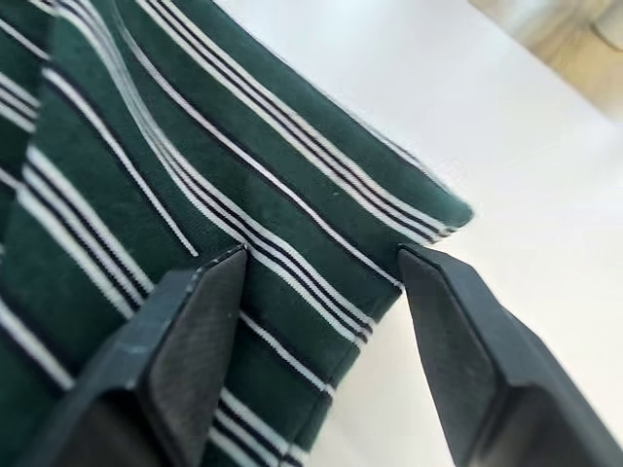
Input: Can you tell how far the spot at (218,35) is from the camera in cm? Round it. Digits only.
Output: 11
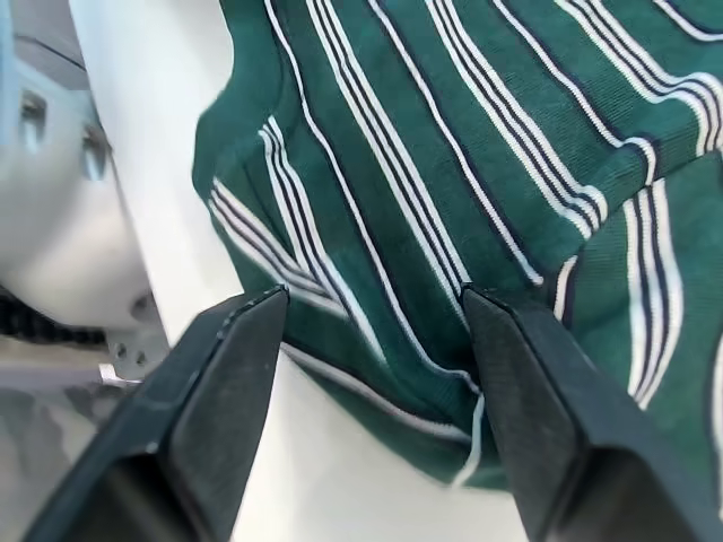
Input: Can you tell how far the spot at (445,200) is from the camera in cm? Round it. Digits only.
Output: 10
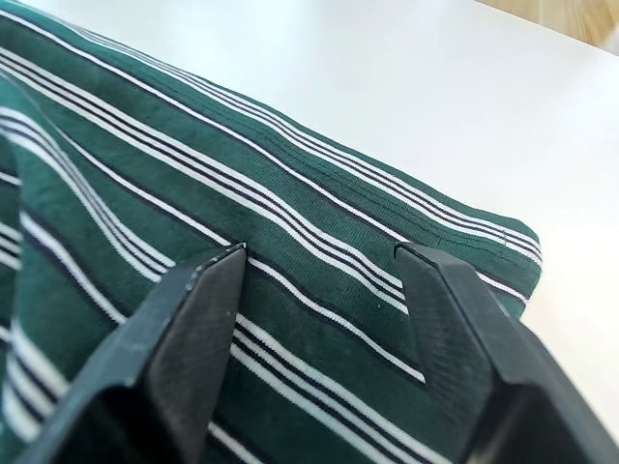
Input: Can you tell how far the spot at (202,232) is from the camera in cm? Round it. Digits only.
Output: 10
